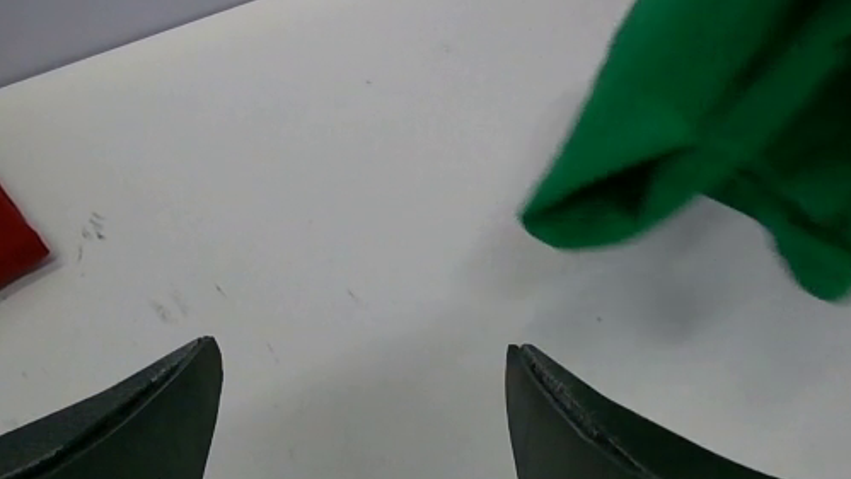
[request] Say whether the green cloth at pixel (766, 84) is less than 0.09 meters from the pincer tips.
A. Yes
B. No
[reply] B
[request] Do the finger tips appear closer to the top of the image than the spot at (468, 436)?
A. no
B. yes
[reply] B
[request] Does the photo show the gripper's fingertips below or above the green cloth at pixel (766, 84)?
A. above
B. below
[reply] B
